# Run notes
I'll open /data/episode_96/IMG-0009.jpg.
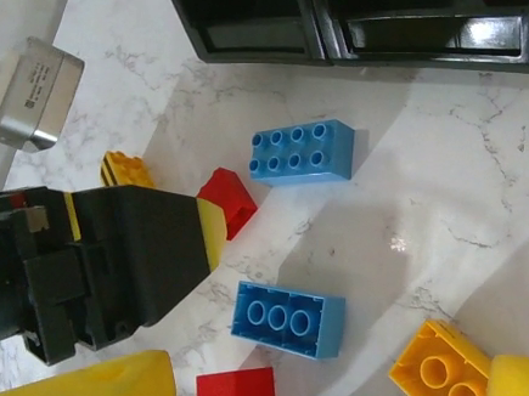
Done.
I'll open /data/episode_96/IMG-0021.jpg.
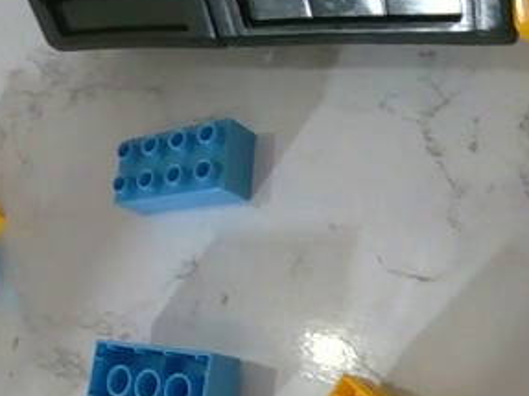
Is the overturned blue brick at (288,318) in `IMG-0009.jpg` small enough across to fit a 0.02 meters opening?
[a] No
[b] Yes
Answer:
a
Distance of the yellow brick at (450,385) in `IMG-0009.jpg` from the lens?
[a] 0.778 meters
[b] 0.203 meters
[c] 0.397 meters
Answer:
b
